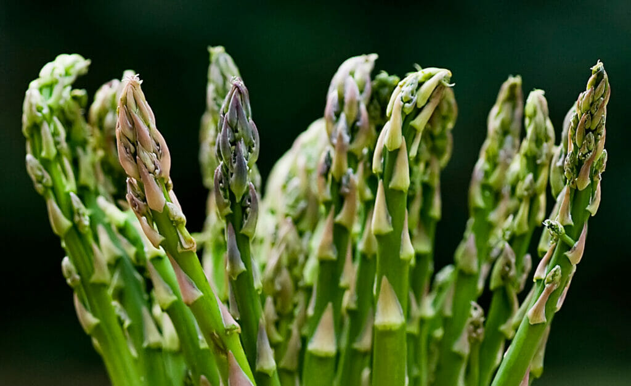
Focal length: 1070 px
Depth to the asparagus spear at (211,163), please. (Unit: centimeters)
approx. 43.8 cm
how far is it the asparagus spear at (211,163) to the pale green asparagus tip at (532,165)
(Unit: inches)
approx. 5.1 in
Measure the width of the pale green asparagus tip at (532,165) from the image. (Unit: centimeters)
approx. 1.3 cm
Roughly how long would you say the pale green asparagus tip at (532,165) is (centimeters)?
approx. 5.3 cm
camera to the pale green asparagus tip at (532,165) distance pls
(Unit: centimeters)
approx. 39.5 cm
